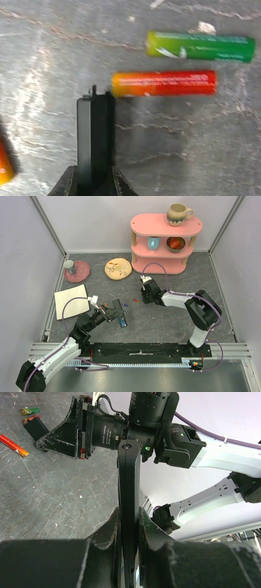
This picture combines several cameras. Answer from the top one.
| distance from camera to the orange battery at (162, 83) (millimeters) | 136 |
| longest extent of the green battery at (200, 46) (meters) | 0.04 |
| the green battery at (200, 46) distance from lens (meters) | 0.13 |
